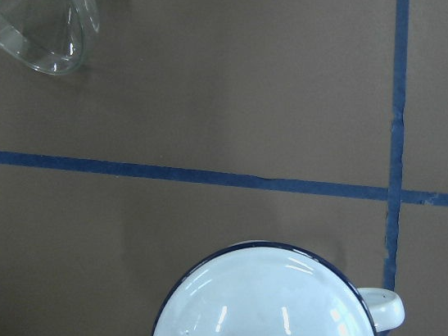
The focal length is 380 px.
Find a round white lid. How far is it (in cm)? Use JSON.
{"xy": [262, 312], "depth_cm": 19.3}
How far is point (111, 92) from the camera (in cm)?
29.6
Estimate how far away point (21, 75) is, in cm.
29.9
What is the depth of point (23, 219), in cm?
29.1
